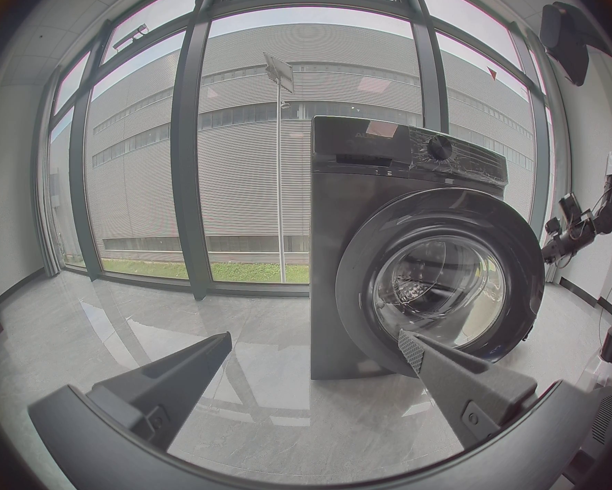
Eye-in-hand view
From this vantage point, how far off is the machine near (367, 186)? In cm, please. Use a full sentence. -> From where the picture was taken, the machine near (367, 186) is about 35.4 cm away.
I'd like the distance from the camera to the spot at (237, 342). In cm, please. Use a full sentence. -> Seen from the camera, the spot at (237, 342) lies at a depth of 75.8 cm.
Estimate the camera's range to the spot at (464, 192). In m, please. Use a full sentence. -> The camera sees the spot at (464, 192) at a depth of 0.319 m.
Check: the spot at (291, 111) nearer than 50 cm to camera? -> Nope.
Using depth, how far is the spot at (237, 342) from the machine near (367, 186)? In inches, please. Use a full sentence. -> A string stretched from the spot at (237, 342) to the machine near (367, 186) would measure 33.3 in.
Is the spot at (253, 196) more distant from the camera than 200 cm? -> Nope.
